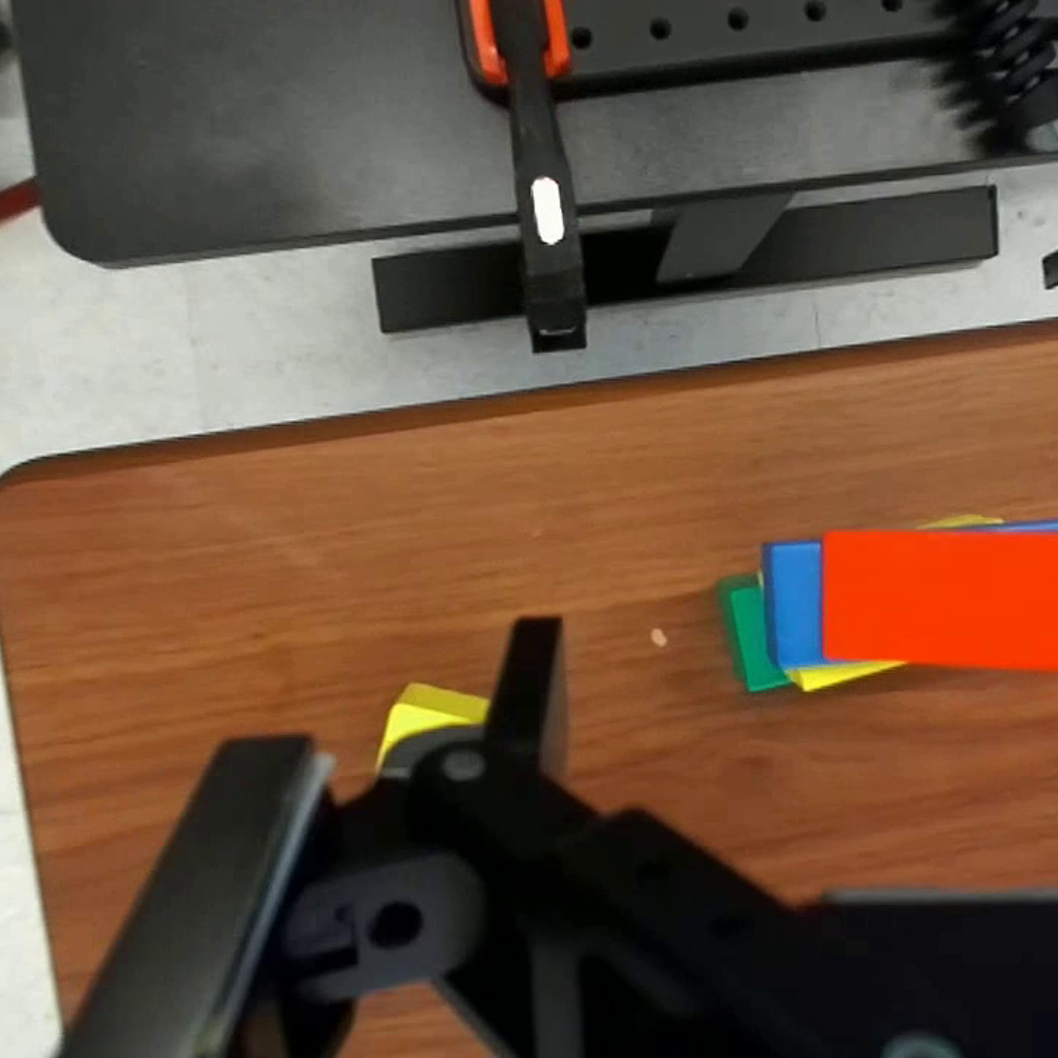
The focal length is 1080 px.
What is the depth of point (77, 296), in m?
1.00
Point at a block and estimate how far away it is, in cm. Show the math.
Position in the image: (970, 600)
Edge pixels: (973, 666), (977, 532)
Apparent size = √((977 − 973)² + (666 − 532)²) = 134 px
Real size ≈ 3.0 cm
Depth = focal length × real size / apparent size = 1080 × 3.0 / 134 = 24.2 cm
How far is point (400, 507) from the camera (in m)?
0.32
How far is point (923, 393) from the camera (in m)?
0.33
